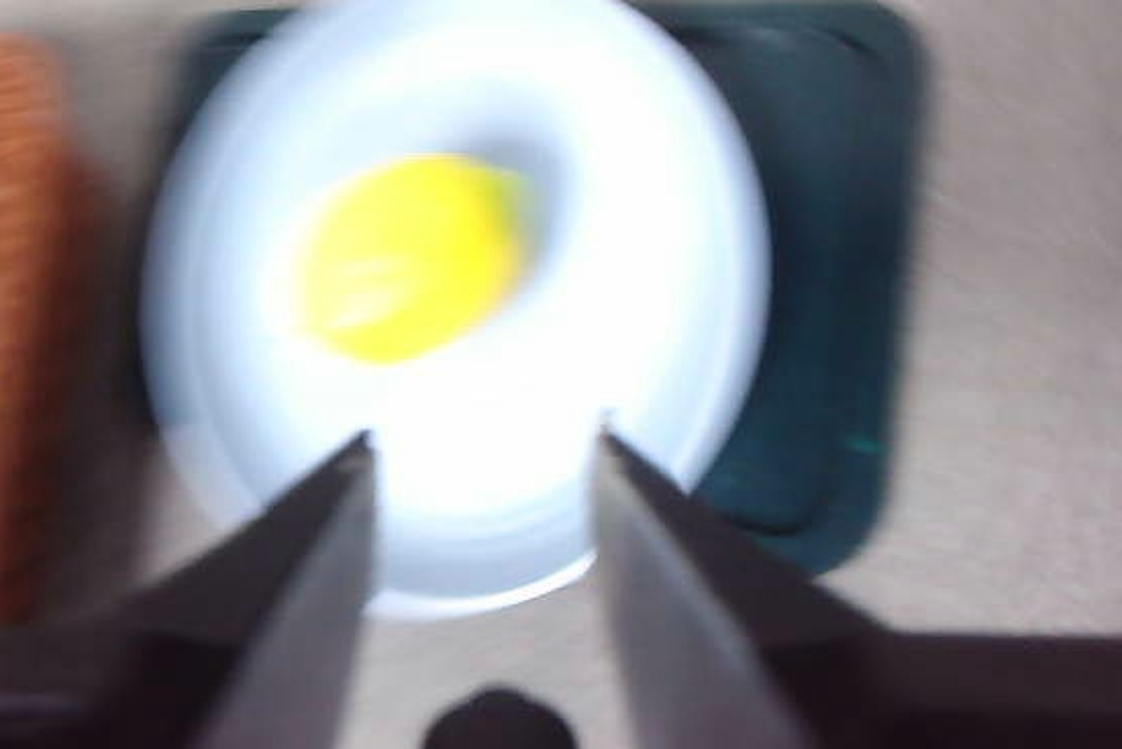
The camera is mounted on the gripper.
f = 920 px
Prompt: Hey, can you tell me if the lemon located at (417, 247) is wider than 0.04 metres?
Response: Yes.

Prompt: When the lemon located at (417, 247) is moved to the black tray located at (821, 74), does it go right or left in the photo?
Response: Right.

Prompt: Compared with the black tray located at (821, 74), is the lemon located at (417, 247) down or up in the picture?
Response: Down.

